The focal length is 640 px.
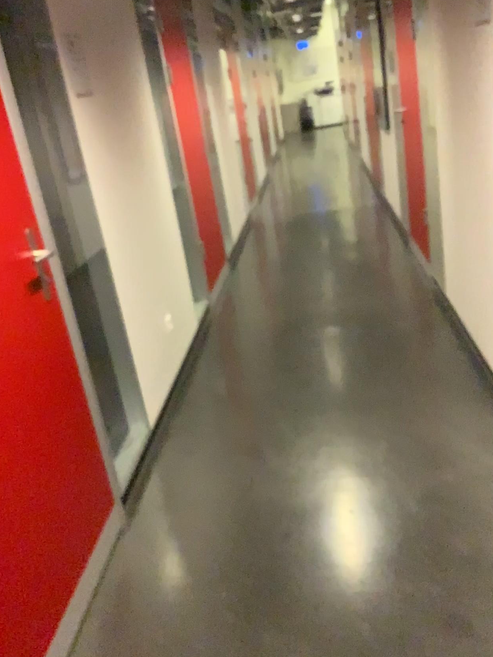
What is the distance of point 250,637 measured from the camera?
70.5 inches

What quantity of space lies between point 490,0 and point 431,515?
5.64 ft

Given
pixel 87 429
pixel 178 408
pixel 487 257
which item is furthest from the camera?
pixel 178 408

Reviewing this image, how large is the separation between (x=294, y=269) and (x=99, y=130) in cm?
256

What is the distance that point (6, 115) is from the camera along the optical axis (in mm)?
1800

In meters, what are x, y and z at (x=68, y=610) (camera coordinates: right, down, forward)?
(-0.52, 0.82, 1.88)

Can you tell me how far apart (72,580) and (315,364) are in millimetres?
1774

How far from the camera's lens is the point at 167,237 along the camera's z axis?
3.47 m

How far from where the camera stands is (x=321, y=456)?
8.41ft

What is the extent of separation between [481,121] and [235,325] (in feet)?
6.89

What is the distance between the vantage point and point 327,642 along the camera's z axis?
1.73m

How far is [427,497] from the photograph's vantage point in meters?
2.22

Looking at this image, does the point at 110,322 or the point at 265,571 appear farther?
the point at 110,322

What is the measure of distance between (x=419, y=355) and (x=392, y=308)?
2.34 feet

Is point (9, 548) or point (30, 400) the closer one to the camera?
point (9, 548)

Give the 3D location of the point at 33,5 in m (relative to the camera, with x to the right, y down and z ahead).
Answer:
(-0.76, -1.15, 2.23)

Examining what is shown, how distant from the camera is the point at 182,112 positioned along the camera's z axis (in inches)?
165

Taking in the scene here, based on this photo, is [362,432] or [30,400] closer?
[30,400]

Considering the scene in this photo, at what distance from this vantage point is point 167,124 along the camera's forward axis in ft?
12.8

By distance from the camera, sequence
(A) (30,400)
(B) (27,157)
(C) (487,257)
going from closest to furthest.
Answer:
(A) (30,400) < (B) (27,157) < (C) (487,257)

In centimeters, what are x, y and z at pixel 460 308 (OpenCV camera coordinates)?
(101, -10, 303)

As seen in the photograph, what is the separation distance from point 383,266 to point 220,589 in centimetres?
320

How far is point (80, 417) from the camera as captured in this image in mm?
2154
